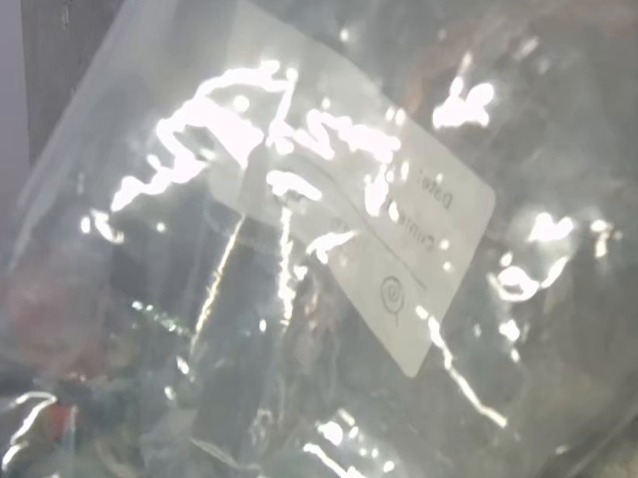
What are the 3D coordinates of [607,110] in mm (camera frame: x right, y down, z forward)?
(49, -22, 82)

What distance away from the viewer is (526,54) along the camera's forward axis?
96 millimetres

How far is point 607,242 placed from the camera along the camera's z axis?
3.26 inches

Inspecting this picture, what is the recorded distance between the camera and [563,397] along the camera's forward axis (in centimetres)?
9.2

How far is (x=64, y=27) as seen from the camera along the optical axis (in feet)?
1.390

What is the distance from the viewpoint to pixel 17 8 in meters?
0.583

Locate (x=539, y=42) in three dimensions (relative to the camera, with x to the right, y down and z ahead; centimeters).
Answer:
(4.1, -3.5, 9.4)

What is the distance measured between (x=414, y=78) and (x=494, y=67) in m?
0.024

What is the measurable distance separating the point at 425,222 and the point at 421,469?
0.060 metres

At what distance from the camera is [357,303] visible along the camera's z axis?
144 mm

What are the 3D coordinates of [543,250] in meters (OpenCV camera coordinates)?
(0.043, 0.002, 0.095)

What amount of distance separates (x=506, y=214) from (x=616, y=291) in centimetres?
2.8

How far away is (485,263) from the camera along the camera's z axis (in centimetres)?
10.7

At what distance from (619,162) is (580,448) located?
5.2 cm

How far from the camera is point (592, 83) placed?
0.084 m

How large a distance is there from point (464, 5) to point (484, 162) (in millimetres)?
31

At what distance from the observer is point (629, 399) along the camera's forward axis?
7.9 centimetres
